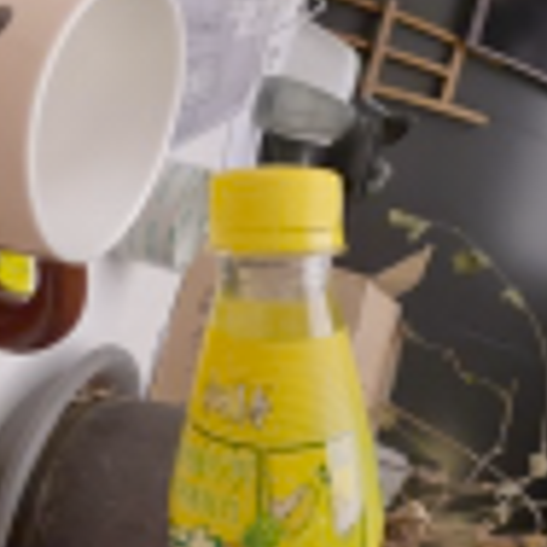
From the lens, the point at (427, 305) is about 235.1 cm away.
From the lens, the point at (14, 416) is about 26.6 cm away.
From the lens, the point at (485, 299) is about 230.6 cm away.
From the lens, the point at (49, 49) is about 8.8 cm away.
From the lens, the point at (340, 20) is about 214.2 cm away.
